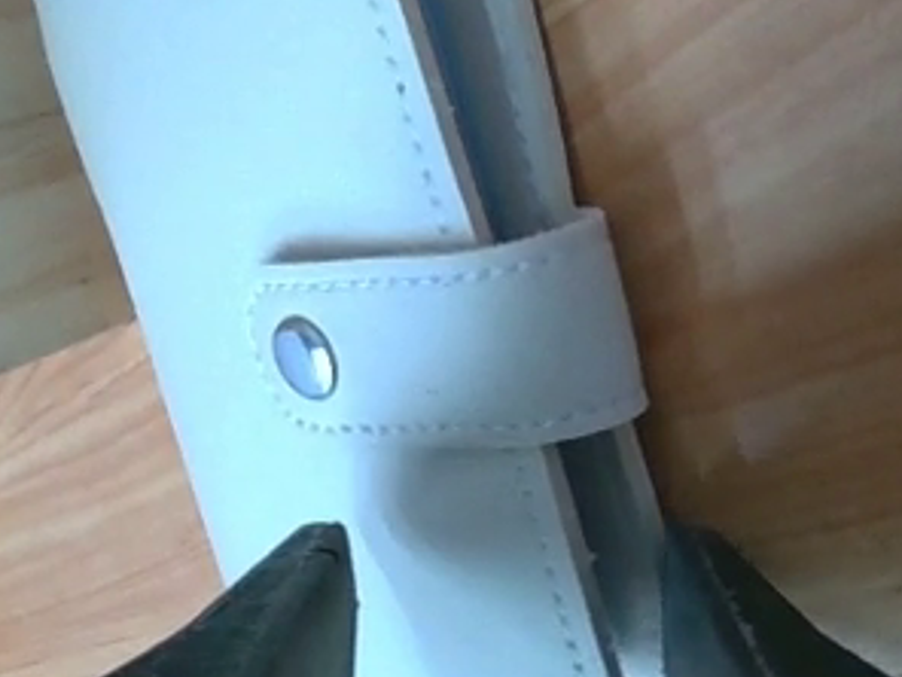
- need width of the strap
- 2.1 cm
- Need depth of the strap from the camera.
- 13.6 cm
- If I drew a straight line from the card holder at (x=287, y=22) to the strap at (x=449, y=346), how long would it be?
- 3.9 cm
- I'd like the distance from the camera to the card holder.
- 13.9 cm
